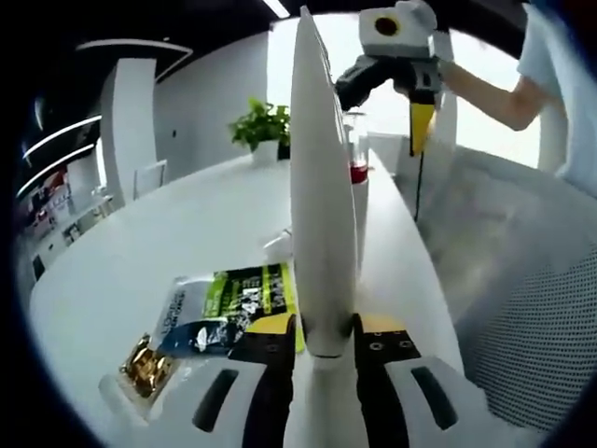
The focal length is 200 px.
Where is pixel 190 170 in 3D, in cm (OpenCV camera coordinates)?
(-185.9, -86.5, 234.2)

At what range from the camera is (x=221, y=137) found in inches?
84.50

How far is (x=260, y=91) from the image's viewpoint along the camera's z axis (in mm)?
1879

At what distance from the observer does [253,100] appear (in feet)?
2.869

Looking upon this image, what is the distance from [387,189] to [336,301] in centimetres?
49.1

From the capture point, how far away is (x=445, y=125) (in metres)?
1.688

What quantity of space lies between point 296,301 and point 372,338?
121 millimetres

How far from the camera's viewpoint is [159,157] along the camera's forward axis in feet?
7.319

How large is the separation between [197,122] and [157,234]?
8.536 feet

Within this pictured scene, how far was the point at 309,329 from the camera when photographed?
0.298ft

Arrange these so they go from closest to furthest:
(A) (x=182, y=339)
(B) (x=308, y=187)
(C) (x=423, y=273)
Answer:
(B) (x=308, y=187), (A) (x=182, y=339), (C) (x=423, y=273)

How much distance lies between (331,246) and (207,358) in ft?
0.493

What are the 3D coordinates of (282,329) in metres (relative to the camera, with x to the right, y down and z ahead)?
(-0.018, 0.048, 0.086)

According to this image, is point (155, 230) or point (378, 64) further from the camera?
point (155, 230)

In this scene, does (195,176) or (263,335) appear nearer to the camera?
(263,335)

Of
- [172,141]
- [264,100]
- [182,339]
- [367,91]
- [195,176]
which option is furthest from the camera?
[172,141]

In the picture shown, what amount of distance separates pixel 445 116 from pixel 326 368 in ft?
8.342

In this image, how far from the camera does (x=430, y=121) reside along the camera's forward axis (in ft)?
0.379

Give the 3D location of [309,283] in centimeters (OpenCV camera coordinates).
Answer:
(-0.4, 2.2, 7.9)

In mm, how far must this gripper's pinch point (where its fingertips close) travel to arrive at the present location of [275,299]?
77

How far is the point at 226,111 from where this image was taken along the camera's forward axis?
1985 mm

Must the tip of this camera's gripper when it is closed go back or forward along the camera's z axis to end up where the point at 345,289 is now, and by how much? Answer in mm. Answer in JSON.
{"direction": "back", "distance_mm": 42}

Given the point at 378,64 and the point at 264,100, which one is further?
the point at 264,100

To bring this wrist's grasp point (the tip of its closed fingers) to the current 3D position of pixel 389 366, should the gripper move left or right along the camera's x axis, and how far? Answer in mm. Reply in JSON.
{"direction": "right", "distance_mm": 27}

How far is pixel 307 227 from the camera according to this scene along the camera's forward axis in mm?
72

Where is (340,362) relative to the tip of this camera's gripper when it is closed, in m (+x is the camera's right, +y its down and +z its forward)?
(0.019, 0.053, 0.004)

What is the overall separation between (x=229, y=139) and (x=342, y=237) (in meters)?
2.660
